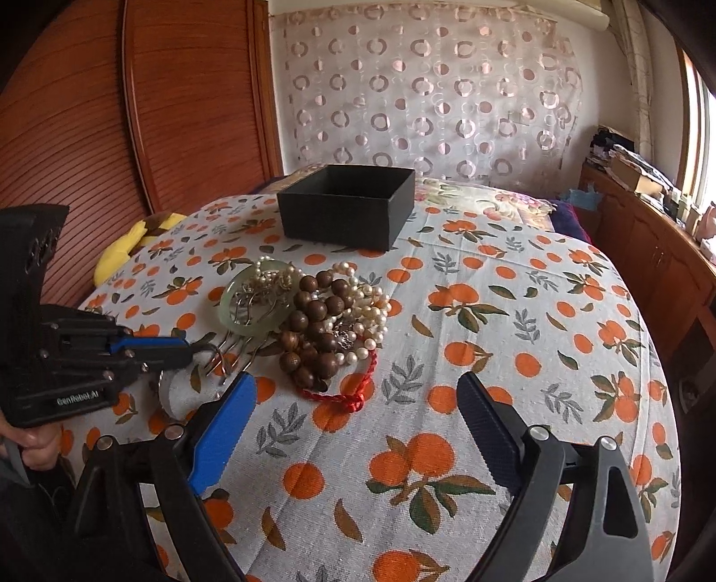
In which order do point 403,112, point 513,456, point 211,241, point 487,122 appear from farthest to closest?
point 403,112, point 487,122, point 211,241, point 513,456

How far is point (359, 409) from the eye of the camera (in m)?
0.148

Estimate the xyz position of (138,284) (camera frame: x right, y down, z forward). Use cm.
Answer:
(-27.3, -2.1, 26.6)

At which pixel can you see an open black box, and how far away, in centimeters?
(347, 206), 25.4 centimeters

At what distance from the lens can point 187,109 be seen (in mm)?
706

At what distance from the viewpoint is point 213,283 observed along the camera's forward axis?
10.00 inches

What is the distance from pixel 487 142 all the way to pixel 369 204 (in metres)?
1.973

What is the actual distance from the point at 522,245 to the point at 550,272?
0.057 metres

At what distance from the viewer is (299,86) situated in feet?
5.582

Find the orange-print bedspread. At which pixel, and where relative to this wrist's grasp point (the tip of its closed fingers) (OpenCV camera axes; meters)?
(515, 336), offset (0.119, -0.010, 0.054)

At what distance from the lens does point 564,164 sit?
4.658ft

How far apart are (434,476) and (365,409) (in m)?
0.056

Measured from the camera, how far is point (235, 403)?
0.089m

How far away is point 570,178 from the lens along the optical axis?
146.4 cm

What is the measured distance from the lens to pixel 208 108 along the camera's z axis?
31.50 inches

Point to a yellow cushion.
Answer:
(134, 242)

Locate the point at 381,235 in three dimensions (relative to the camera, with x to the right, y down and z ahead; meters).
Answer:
(0.025, -0.065, 0.262)

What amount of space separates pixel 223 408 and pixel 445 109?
7.065ft

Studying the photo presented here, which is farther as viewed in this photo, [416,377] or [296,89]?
[296,89]

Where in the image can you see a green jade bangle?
[257,305]

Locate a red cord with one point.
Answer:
(357,403)

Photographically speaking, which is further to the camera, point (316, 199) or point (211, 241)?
point (211, 241)
